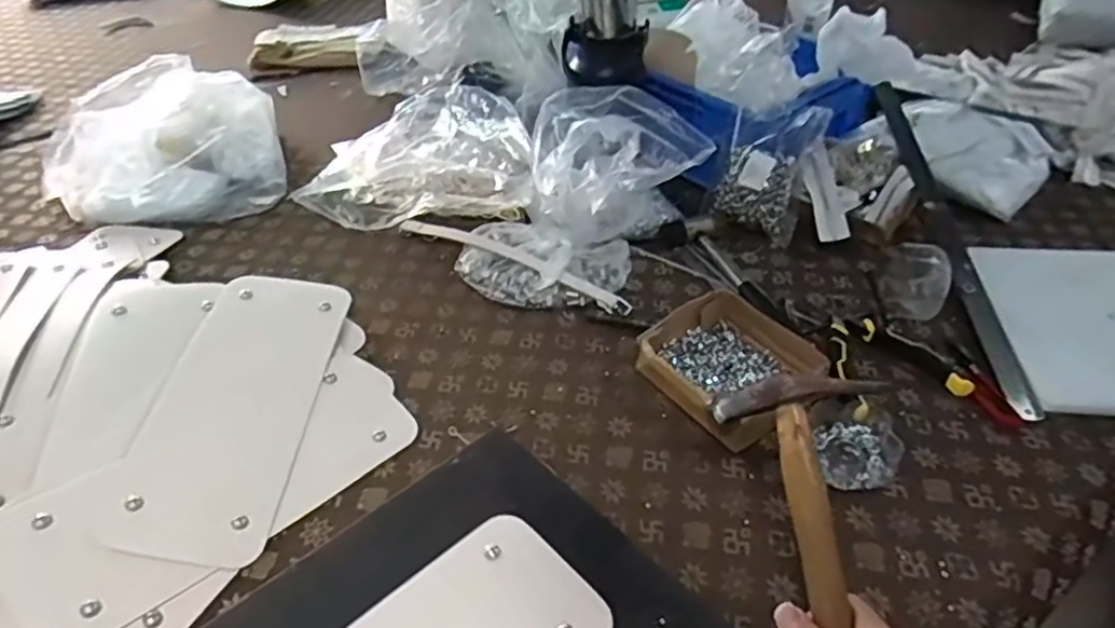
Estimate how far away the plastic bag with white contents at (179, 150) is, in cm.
92.7
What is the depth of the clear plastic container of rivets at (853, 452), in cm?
58.9
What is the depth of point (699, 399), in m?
0.638
